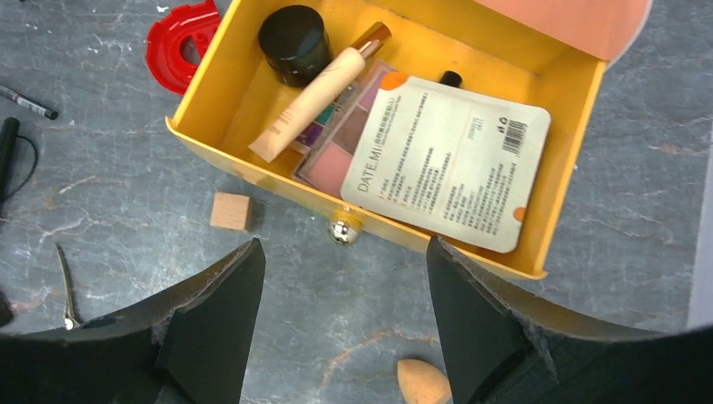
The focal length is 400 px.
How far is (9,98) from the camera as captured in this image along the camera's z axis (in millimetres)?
355

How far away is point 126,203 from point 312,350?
0.711 ft

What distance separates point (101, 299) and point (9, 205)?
119 millimetres

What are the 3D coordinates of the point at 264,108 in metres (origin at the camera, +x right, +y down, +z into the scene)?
(-0.067, -0.068, 0.286)

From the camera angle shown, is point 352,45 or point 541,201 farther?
point 352,45

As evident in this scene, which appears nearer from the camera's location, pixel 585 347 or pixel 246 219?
pixel 585 347

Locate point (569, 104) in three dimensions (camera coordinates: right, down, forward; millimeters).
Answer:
(135, -62, 251)

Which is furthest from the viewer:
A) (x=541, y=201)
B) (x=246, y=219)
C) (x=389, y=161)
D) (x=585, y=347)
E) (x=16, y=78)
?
(x=16, y=78)

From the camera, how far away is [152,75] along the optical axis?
0.362 metres

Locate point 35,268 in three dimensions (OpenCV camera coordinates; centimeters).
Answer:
(-28.3, 5.9, 33.8)

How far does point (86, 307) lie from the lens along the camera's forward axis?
33.8 cm

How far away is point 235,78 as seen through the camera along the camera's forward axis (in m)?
0.257

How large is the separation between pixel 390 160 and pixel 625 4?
0.480 feet

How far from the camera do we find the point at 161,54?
366mm

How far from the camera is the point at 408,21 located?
1.003ft

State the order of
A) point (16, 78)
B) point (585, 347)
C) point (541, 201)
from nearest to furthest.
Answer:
1. point (585, 347)
2. point (541, 201)
3. point (16, 78)

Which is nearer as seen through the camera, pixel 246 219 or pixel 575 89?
pixel 575 89

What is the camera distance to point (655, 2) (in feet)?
1.508

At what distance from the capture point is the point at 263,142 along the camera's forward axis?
10.26 inches

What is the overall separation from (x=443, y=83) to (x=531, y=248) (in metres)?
0.133

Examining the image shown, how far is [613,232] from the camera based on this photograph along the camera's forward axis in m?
0.408

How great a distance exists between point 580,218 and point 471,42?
8.78 inches

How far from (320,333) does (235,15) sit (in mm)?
265
